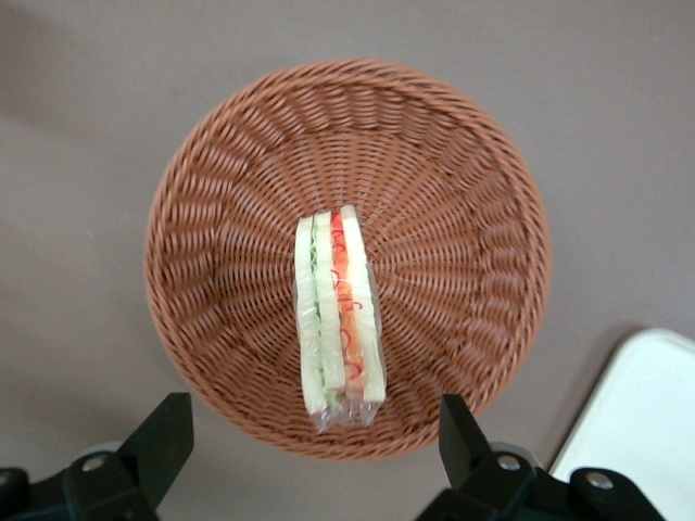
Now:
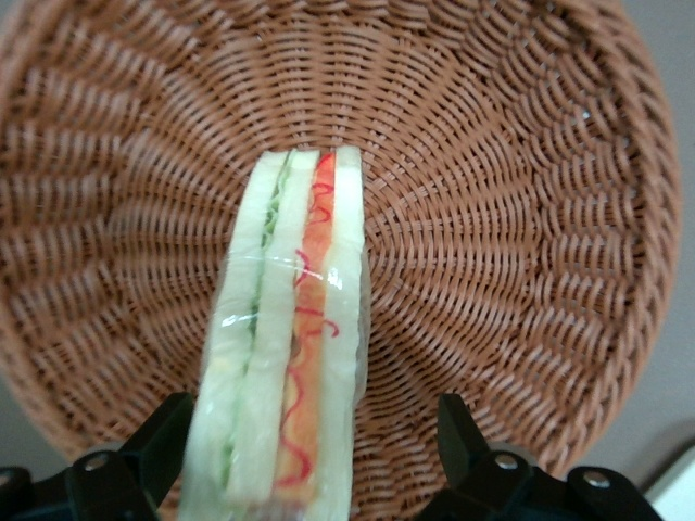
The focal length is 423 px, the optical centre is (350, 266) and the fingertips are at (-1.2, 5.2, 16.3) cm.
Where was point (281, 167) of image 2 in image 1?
[311, 226]
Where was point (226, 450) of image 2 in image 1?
[320, 370]
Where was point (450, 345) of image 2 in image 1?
[437, 309]
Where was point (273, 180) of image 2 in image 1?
[309, 235]
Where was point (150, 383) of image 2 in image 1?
[258, 372]
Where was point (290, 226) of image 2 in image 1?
[325, 258]
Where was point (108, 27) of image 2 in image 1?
[205, 173]
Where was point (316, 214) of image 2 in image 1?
[337, 248]
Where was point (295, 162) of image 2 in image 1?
[319, 221]
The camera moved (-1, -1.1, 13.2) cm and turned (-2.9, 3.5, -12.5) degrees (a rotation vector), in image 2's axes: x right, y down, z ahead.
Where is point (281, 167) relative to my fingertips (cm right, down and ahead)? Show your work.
Same point in image 1: (311, 226)
Lens distortion: small
Corrected for the turn = (311, 226) rotated by (2.9, -3.5, 12.5) degrees = (297, 194)
Disparity in y = 194 - 167 = 27 px
Pixels from centre = 194 - 266 = -72 px
Depth = (focal length * move down - pixels from centre * move ahead) / disparity = (423 * (-1.1) - (-72) * 13.2) / 27 = (-465.3 - (-950.4)) / 27 = 485.1 / 27 = 18.0 cm
Right of the camera = (x - centre x) * depth / focal length = (281 - 350) * 18.0 / 423 = -2.9 cm
Down from the camera = (y - centre y) * depth / focal length = (167 - 266) * 18.0 / 423 = -4.2 cm
Offset = (right, down, depth) - fingertips = (-2.9, -4.2, 18.0) - (-1.2, 5.2, 16.3) = (-1.7, -9.4, 1.7) cm
Between the fingers? no
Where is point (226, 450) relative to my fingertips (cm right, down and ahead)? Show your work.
Same point in image 1: (320, 370)
Lens distortion: small
Corrected for the turn = (320, 370) rotated by (2.9, -3.5, 12.5) degrees = (275, 337)
Disparity in y = 337 - 450 = -113 px
Pixels from centre = 337 - 266 = 71 px
Depth = (focal length * move down - pixels from centre * move ahead) / disparity = (423 * (-1.1) - 71 * 13.2) / (-113) = (-465.3 - 937.2) / (-113) = -1402.5 / (-113) = 12.4 cm
Right of the camera = (x - centre x) * depth / focal length = (226 - 350) * 12.4 / 423 = -3.6 cm
Down from the camera = (y - centre y) * depth / focal length = (450 - 266) * 12.4 / 423 = 5.4 cm
Offset = (right, down, depth) - fingertips = (-3.6, 5.4, 12.4) - (-1.2, 5.2, 16.3) = (-2.4, 0.2, -3.9) cm
Between the fingers? maybe
